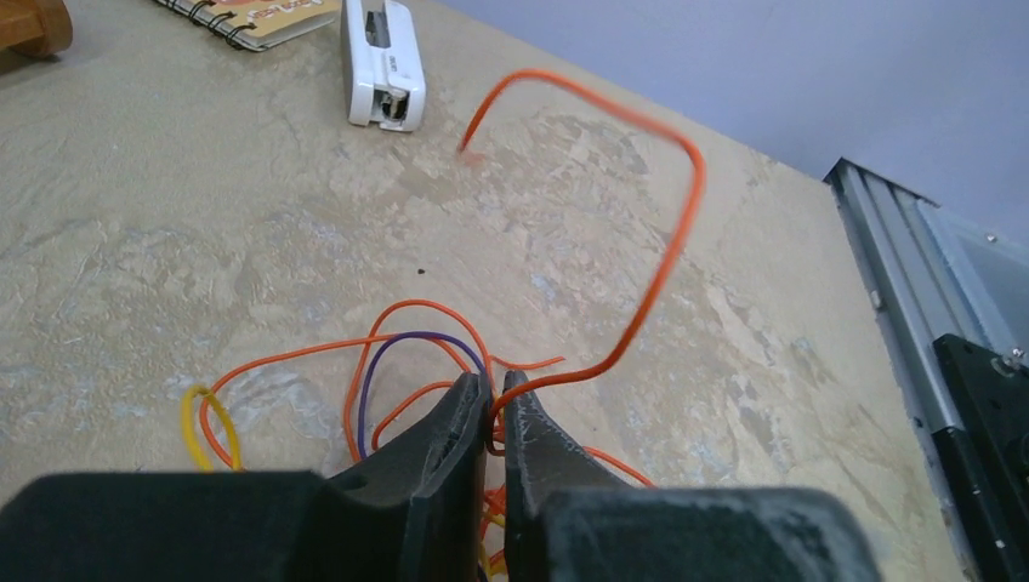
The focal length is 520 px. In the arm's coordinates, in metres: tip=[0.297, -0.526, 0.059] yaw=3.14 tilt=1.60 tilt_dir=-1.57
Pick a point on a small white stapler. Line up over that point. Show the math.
Small white stapler: at (384, 78)
Spot straight below the gripper: (462, 452)
Offset right in the picture ≈ -0.062 m
Offset up in the picture ≈ 0.174 m
Picture right, in the arm's axes = (cos(yaw), sin(yaw)) = (cos(3.14), sin(3.14)) = (-1.000, 0.002)
Picture up, in the arm's axes = (-sin(yaw), cos(yaw)) = (-0.002, -1.000)
Move = offset right · picture right + offset up · picture up = -0.062 · (-1.000, 0.002) + 0.174 · (-0.002, -1.000) = (0.062, -0.174) m
Target = tip + move = (0.297, -0.526) + (0.062, -0.174) = (0.359, -0.700) m
Length of the move = √(0.062² + (-0.174)²) = 0.185 m
Lined up before moving (within 0.02 m)? 0.185 ≥ 0.02, so no
